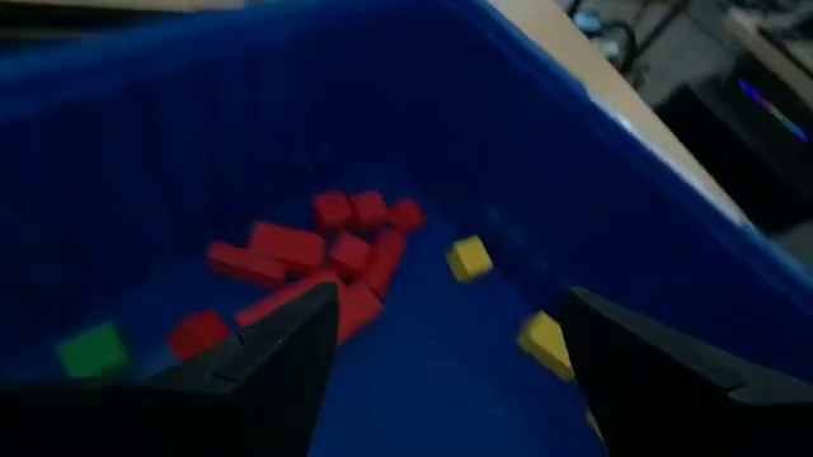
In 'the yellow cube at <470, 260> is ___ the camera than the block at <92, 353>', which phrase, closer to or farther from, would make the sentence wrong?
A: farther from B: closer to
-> B
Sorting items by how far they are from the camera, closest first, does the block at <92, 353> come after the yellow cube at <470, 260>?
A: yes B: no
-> B
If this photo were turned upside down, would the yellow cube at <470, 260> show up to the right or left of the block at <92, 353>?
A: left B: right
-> A
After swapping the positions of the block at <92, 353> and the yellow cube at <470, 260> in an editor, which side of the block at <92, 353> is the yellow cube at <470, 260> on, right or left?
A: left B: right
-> A
